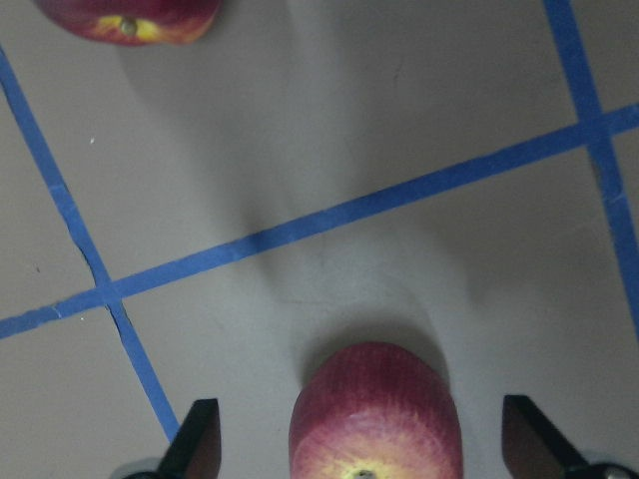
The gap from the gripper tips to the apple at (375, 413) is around 6mm.
